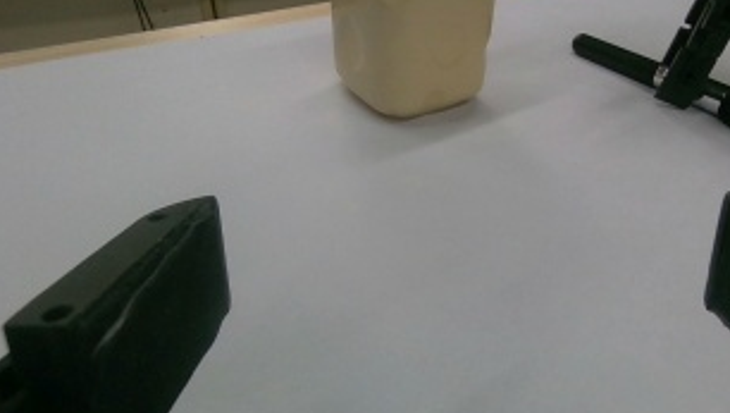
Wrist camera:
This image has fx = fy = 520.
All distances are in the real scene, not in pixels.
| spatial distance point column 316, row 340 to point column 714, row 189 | 22.2 centimeters. |
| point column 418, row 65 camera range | 29.3 centimeters. |
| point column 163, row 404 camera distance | 7.7 centimeters. |
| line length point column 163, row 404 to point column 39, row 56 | 46.8 centimeters. |
